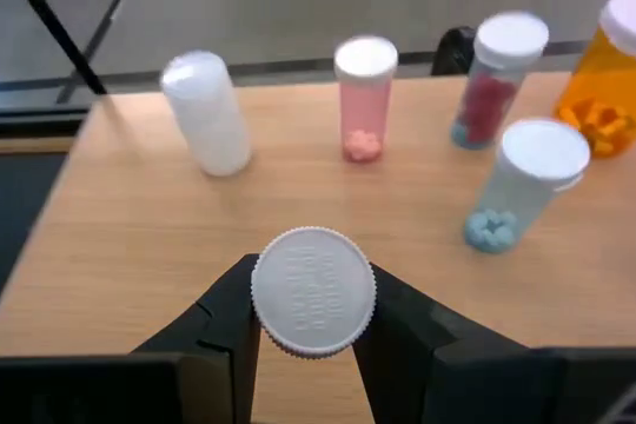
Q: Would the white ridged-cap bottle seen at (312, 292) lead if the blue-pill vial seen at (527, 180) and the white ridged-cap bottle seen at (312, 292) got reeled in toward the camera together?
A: yes
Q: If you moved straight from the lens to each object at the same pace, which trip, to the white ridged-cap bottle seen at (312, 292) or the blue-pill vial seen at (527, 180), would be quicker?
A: the white ridged-cap bottle
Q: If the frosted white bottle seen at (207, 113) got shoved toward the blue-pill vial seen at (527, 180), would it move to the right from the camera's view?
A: yes
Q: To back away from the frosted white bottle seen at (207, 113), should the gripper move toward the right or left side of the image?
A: right
